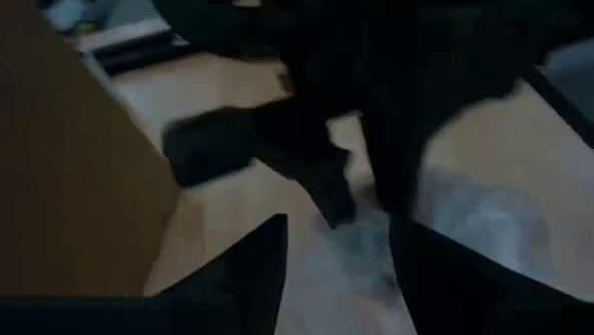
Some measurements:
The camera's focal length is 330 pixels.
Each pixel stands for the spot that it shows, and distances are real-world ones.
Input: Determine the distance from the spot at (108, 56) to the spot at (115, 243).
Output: Approximately 435mm.
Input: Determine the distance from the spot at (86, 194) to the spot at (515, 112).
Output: Approximately 413mm.
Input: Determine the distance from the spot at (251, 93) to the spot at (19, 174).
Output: Approximately 292mm.
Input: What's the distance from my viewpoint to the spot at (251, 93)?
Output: It's 450mm away.
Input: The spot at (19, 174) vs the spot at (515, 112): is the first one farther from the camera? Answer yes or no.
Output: No
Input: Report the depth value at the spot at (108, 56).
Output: Its depth is about 573mm.
